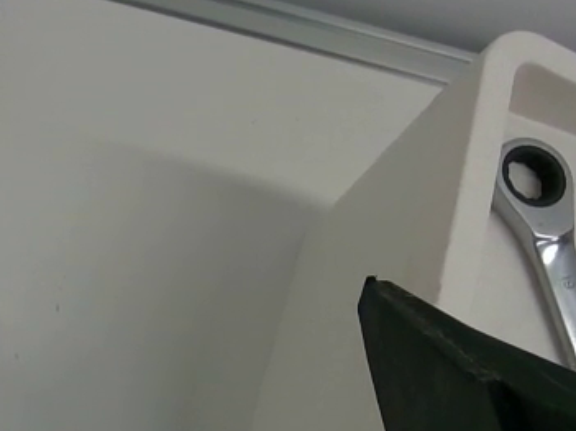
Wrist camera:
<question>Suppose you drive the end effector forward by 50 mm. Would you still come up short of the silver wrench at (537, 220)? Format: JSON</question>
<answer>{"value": true}</answer>
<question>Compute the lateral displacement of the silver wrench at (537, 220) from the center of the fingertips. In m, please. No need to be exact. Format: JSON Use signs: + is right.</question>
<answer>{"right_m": 0.15}</answer>
